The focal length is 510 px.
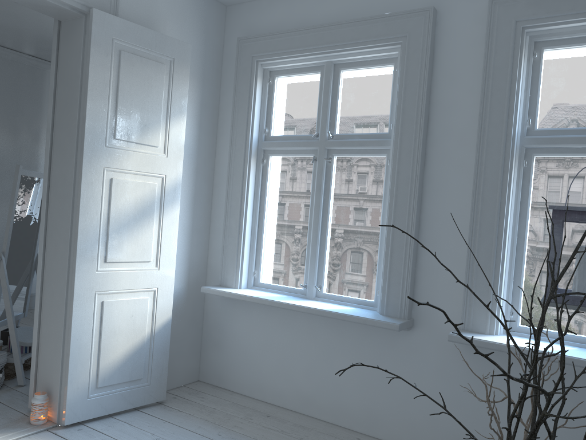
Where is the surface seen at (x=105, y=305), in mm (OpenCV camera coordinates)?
(-1101, 447, 2972)

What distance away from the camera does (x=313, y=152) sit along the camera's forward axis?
3407 millimetres

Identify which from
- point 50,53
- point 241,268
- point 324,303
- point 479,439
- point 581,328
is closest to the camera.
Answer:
point 581,328

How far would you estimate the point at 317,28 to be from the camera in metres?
3.27

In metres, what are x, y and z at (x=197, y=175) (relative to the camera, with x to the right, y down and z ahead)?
(-0.69, -0.39, 3.66)

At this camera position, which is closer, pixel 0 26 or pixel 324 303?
pixel 324 303

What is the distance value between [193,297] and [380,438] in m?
1.62

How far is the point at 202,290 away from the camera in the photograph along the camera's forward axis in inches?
139

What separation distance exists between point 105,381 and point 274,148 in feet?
6.08

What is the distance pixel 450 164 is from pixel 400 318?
92cm

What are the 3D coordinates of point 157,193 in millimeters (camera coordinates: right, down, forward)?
(-851, -222, 3190)

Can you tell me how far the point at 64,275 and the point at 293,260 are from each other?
1.44 metres

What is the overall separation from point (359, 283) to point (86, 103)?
1931 millimetres

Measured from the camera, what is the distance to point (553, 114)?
266 centimetres

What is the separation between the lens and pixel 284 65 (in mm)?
3502

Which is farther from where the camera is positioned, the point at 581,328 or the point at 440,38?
the point at 440,38

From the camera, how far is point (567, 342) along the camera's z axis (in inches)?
101

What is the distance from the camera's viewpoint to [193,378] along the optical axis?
3792mm

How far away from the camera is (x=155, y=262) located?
3.21 m

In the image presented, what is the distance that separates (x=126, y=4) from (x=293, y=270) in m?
1.97

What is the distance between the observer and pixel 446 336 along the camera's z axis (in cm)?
285

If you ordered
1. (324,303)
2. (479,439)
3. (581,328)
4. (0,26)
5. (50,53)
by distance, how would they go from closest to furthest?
(581,328), (479,439), (324,303), (0,26), (50,53)
